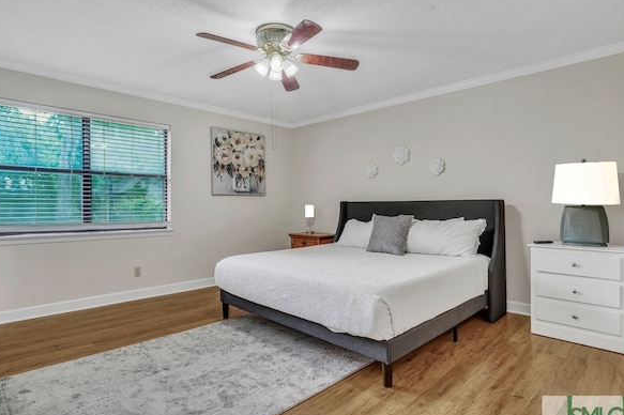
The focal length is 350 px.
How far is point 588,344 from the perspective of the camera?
2715 millimetres

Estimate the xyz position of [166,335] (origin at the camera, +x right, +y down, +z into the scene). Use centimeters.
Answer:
(-127, 112, 300)

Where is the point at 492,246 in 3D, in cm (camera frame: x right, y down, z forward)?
(180, 39, 348)

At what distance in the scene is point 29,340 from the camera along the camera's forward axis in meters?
2.85

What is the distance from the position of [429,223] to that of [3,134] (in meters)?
4.31

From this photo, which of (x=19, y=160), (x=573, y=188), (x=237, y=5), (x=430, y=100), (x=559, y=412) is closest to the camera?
(x=559, y=412)

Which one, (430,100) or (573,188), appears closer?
(573,188)

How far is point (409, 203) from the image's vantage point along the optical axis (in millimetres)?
4246

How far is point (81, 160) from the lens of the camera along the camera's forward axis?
376 centimetres

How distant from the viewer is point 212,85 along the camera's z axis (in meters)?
3.97

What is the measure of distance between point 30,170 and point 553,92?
5.14m

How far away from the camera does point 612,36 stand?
2.84 m

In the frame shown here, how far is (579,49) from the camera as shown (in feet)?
10.1

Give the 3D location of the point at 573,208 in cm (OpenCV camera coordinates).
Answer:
(217, 1, 290)

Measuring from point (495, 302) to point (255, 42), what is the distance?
10.4 ft

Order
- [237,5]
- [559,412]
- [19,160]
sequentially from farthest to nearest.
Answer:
[19,160] → [237,5] → [559,412]

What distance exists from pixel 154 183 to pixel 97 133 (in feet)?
2.69

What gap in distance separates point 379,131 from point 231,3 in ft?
9.20

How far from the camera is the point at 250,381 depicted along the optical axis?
7.23ft

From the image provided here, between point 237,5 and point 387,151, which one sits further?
point 387,151

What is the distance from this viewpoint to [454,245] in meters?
3.39

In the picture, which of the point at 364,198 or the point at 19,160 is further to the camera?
the point at 364,198

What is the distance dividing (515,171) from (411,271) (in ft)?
6.06
